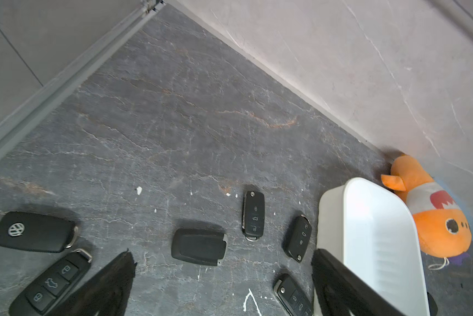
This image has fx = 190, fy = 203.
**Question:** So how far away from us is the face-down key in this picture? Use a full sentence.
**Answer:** Measured from the camera, the face-down key is 24.2 centimetres away.

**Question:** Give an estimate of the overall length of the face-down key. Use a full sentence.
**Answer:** A ruler laid along the face-down key would read about 7.3 centimetres.

